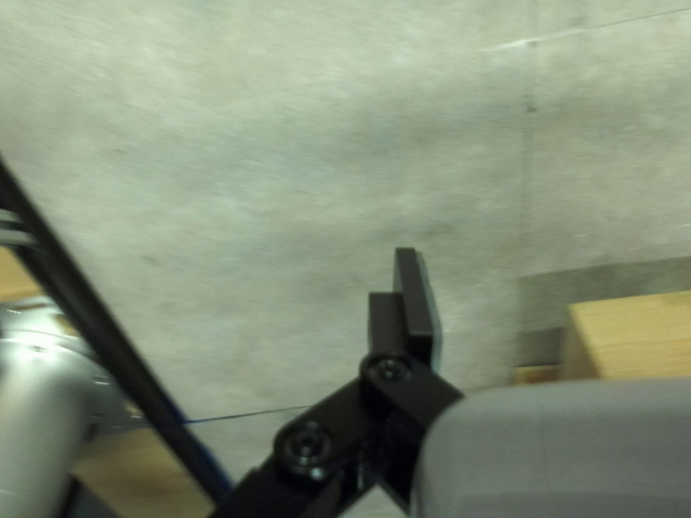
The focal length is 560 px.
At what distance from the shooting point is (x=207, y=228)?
14.41 inches

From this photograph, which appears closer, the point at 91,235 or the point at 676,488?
the point at 676,488

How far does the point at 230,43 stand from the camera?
0.283 m

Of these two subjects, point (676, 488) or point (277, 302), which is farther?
point (277, 302)

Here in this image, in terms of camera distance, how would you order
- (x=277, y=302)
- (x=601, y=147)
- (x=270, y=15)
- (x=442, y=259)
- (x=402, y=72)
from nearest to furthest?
(x=270, y=15) < (x=402, y=72) < (x=601, y=147) < (x=442, y=259) < (x=277, y=302)

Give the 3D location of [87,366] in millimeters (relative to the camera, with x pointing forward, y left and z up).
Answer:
(441, 205, -85)

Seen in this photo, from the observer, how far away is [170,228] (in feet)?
1.199

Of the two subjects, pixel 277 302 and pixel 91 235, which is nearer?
pixel 91 235

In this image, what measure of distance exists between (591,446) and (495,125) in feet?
0.890

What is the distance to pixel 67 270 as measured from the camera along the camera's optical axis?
377 mm

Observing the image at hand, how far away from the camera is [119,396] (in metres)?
0.472

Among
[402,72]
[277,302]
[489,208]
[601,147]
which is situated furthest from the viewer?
[277,302]

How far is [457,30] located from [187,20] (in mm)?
136

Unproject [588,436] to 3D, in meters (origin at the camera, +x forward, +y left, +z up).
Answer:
(0.074, -0.032, -0.023)

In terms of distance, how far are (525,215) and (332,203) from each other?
0.126 meters

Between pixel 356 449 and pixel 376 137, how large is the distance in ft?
0.809

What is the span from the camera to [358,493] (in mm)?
106

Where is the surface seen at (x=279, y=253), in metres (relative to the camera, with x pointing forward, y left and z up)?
(0.382, 0.046, 0.004)

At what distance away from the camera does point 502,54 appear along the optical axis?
290 mm

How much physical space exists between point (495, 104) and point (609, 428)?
0.862ft

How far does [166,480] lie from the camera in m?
0.607

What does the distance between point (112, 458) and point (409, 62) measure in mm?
501

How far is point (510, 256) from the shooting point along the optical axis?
38.8cm
